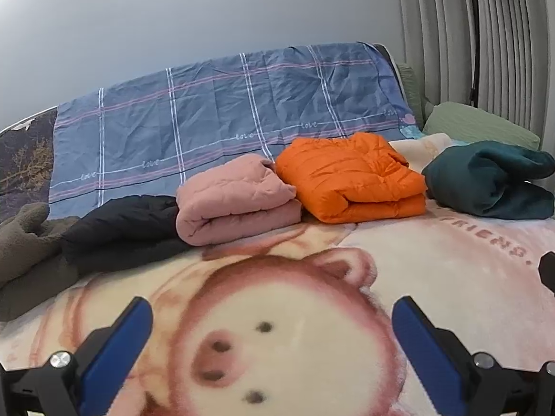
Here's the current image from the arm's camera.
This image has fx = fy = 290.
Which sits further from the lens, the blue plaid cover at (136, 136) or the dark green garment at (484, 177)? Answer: the blue plaid cover
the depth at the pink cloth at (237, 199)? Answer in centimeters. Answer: 47.4 cm
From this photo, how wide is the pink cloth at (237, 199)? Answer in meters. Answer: 0.188 m
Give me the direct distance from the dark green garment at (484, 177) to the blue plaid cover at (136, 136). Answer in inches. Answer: 42.7 in
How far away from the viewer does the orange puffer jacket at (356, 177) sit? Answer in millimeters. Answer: 470 mm
